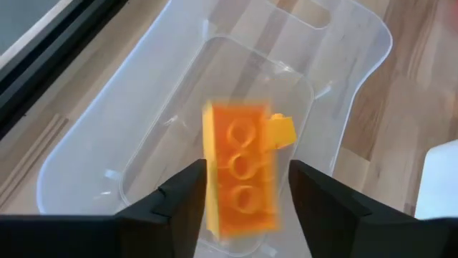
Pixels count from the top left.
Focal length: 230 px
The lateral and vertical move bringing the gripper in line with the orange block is 0.005 m left and 0.020 m down.
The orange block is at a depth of 0.111 m.
